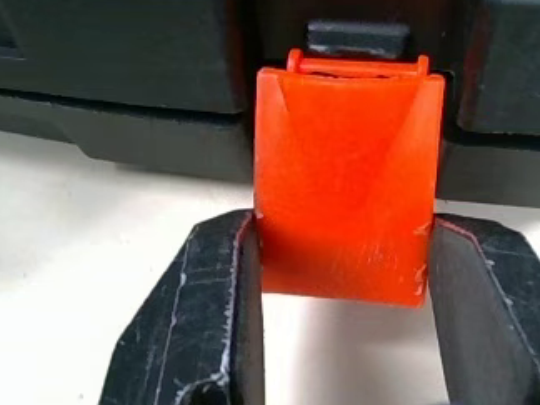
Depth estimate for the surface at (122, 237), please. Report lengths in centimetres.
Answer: I'd estimate 14.8 centimetres.
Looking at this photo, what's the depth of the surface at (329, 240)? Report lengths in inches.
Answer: 4.3 inches or so.
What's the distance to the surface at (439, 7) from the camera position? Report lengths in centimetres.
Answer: The surface at (439, 7) sits about 10.3 centimetres away.
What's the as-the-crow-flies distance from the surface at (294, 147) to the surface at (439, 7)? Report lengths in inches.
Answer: Around 1.2 inches, point to point.
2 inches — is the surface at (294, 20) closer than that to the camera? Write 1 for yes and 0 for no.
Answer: 0
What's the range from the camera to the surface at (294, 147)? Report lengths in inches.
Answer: 4.2 inches, roughly.
